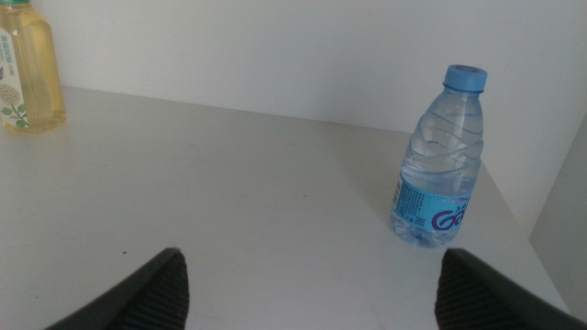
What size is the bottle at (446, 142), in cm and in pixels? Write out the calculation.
Real size ≈ 16.2 cm
Opposite edges: (417, 245), (469, 67)
Apparent size = √((469 - 417)² + (245 - 67)²) = 185 px
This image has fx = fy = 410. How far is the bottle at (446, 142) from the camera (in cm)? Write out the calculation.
Depth = focal length × real size / apparent size = 410 × 16.2 / 185 = 35.9 cm
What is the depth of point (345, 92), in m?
0.618
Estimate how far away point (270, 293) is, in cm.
32.0
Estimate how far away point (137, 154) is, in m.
0.497
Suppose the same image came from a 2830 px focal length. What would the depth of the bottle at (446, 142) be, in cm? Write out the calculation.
Depth = focal length × real size / apparent size = 2830 × 16.2 / 185 = 247.8 cm
